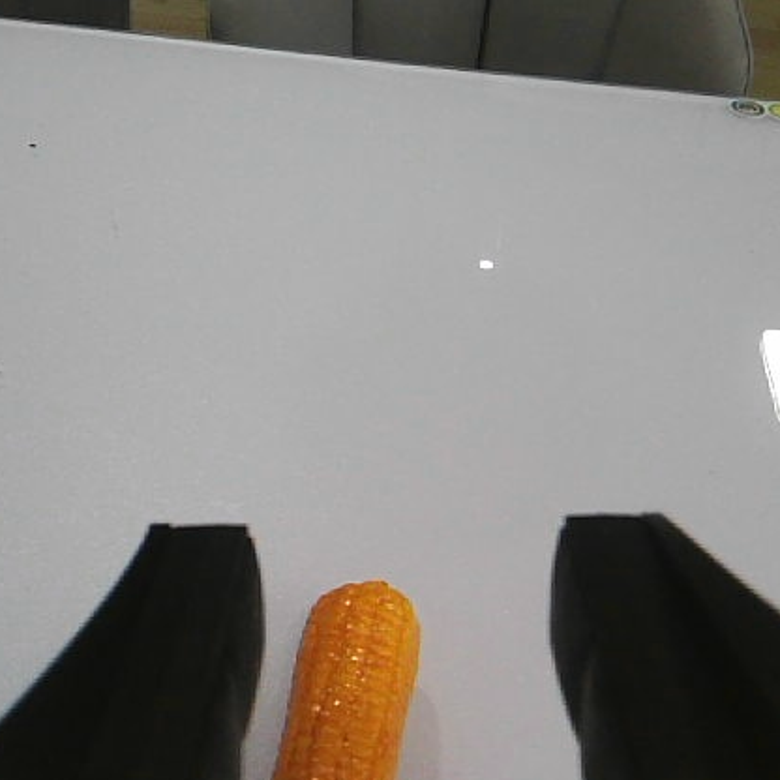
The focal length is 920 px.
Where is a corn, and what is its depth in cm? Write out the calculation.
Pixel: (342, 698)
Opposite edges: (294, 687), (407, 711)
Size in the image = √((407 − 294)² + (711 − 687)²) = 116 px
Real size ≈ 4.0 cm
Depth = focal length × real size / size in the image = 920 × 4.0 / 116 = 31.7 cm
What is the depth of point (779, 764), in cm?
7.3
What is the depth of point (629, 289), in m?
0.556
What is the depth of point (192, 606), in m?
0.093
